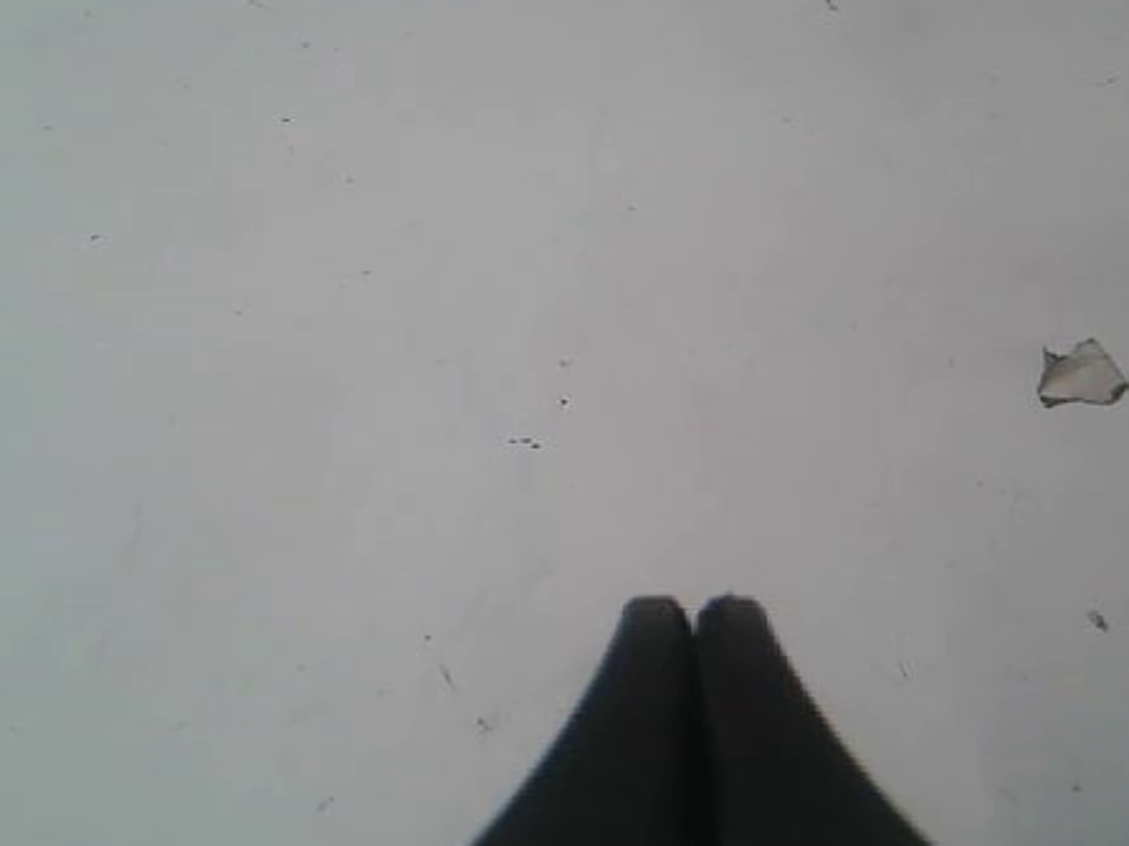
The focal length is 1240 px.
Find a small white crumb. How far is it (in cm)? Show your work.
Pixel: (1082, 376)
Edge pixels: (1040, 373), (1121, 370)
Apparent size = √((1121 − 1040)² + (373 − 370)²) = 81 px
Physical size ≈ 1.9 cm
Distance from the camera = focal length × physical size / apparent size = 1240 × 1.9 / 81 = 29.1 cm
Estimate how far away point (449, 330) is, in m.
0.374
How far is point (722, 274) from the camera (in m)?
0.368
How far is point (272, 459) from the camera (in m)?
0.349
